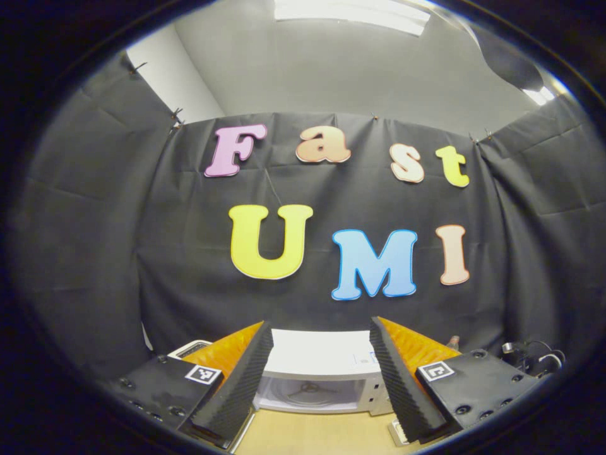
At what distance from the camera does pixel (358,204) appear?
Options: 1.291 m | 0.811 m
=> 0.811 m
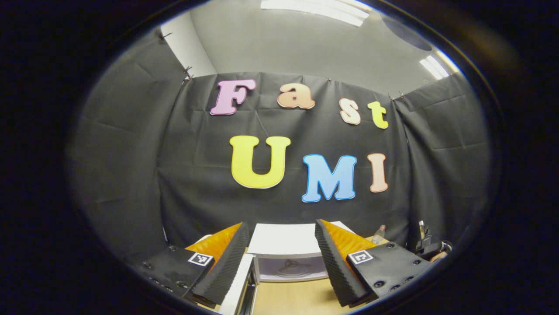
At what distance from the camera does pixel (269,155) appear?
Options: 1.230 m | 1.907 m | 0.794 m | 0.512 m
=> 0.794 m
